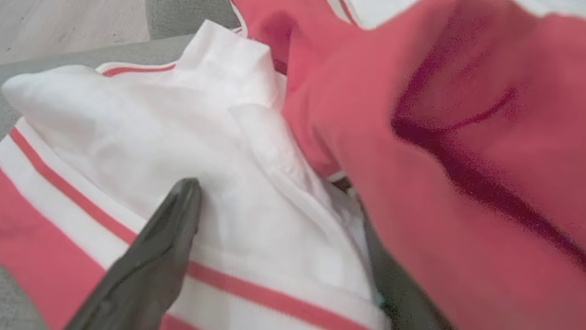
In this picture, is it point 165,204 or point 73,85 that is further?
point 73,85

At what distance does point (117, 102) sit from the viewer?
0.121 metres

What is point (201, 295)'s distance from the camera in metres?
0.092

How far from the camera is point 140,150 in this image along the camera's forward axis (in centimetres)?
11.3

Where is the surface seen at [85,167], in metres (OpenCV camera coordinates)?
(-0.068, 0.001, 0.126)

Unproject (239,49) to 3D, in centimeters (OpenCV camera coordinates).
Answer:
(-2.0, -4.3, 14.4)

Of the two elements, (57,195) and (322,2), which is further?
(322,2)

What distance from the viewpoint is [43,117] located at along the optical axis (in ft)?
0.428

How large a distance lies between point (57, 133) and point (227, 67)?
2.50 inches

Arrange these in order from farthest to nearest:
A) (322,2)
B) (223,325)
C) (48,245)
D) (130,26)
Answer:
(130,26), (322,2), (48,245), (223,325)

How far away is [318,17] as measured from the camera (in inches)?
5.16

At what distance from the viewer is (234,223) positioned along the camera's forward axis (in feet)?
0.322

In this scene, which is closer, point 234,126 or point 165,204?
point 165,204

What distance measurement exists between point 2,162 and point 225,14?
226 millimetres

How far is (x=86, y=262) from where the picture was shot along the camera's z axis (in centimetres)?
11.0

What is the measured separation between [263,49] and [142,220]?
0.225ft

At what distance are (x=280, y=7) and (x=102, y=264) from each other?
100mm

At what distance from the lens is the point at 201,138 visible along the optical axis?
0.113 metres

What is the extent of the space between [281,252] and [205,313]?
22 mm

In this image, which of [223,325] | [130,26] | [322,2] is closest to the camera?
[223,325]

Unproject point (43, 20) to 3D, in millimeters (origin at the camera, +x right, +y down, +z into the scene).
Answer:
(-677, -393, 1025)

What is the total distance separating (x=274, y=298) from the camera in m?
0.086

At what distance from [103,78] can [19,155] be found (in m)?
0.044
